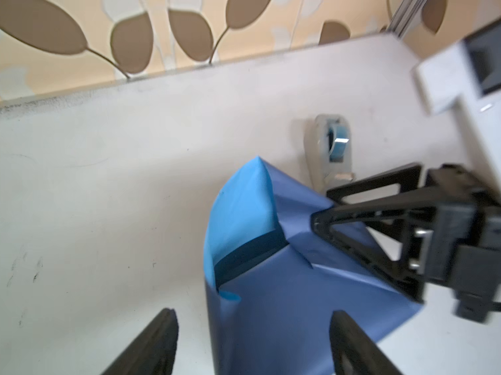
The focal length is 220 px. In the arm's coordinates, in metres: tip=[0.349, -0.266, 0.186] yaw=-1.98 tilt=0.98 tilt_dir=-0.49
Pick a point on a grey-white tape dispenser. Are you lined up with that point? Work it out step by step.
Grey-white tape dispenser: at (329, 151)
Going straight down, the gripper lands at: (234, 326)
Gap right in the picture: about 0.127 m
Gap up in the picture: about 0.211 m
Picture right, in the arm's axes = (cos(yaw), sin(yaw)) = (cos(-1.98), sin(-1.98)) = (-0.398, -0.917)
Picture up, in the arm's axes = (-sin(yaw), cos(yaw)) = (0.917, -0.398)
Move = gap right * picture right + gap up * picture up = 0.127 * (-0.398, -0.917) + 0.211 * (0.917, -0.398) = (0.143, -0.200) m
Goal = tip + move = (0.349, -0.266) + (0.143, -0.200) = (0.492, -0.466) m
Length of the move = sqrt(0.143^2 + (-0.200)^2) = 0.246 m
Lined up (within 0.02 m)? 0.246 >= 0.02, so no
